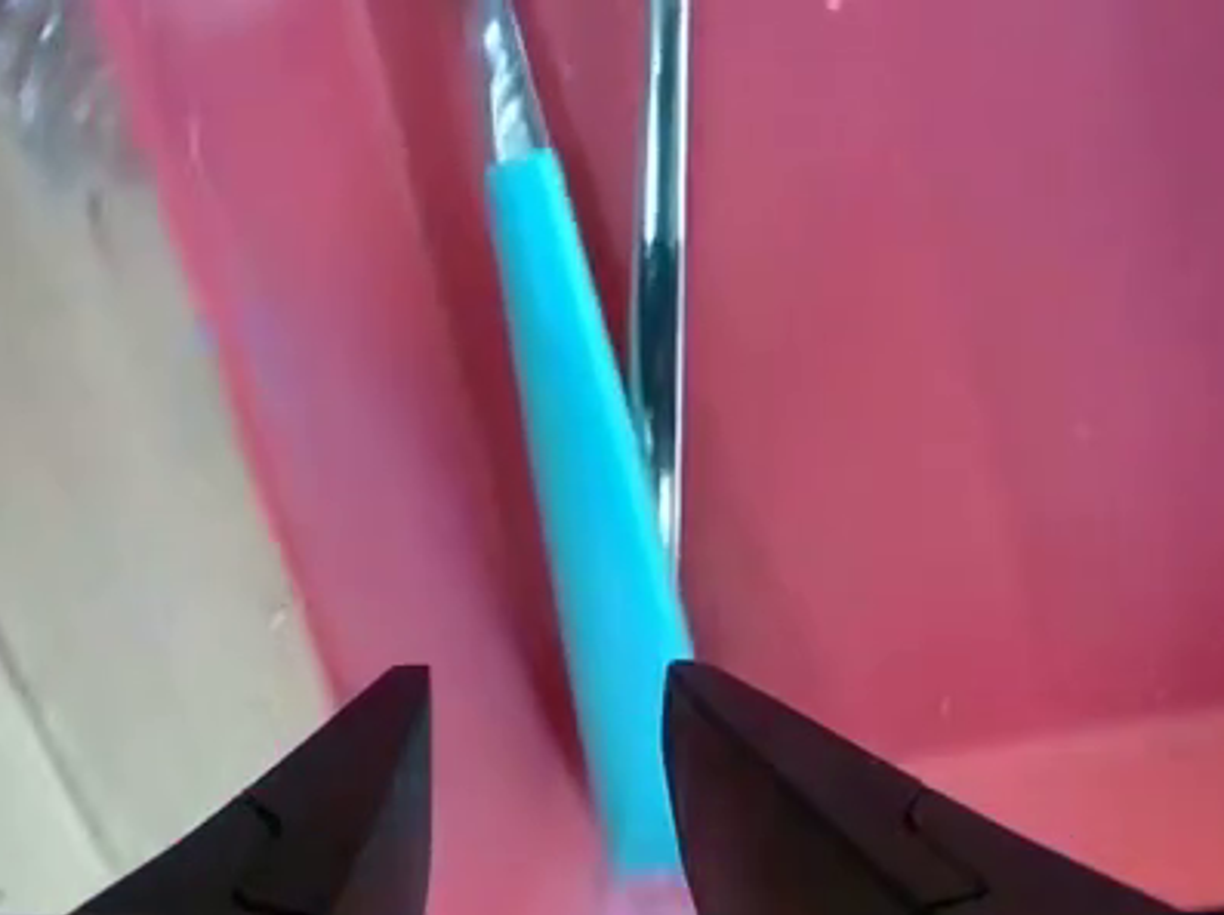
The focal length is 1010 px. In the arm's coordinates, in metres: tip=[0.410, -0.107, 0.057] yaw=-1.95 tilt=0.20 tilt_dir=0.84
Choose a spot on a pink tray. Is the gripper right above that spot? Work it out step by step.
Pink tray: pixel (1077, 220)
Where the gripper would land: (598, 592)
Gap right in the picture ≈ 0.064 m
Gap up in the picture ≈ 0.052 m
Picture right, in the arm's axes = (cos(yaw), sin(yaw)) = (cos(-1.95), sin(-1.95)) = (-0.370, -0.929)
Picture up, in the arm's axes = (-sin(yaw), cos(yaw)) = (0.929, -0.370)
Move = gap right * picture right + gap up * picture up = 0.064 * (-0.370, -0.929) + 0.052 * (0.929, -0.370) = (0.025, -0.079) m
Goal = tip + move = (0.410, -0.107) + (0.025, -0.079) = (0.435, -0.186) m
Distance to move = sqrt(0.025^2 + (-0.079)^2) = 0.083 m
Lined up (within 0.02 m)? 0.083 >= 0.02, so no
